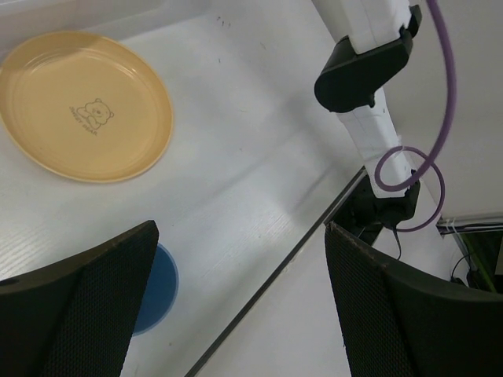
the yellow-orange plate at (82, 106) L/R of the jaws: Left.
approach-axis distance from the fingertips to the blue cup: 0.04 meters.
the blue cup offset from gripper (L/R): Left 0.08 meters.
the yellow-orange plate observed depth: 0.39 meters.
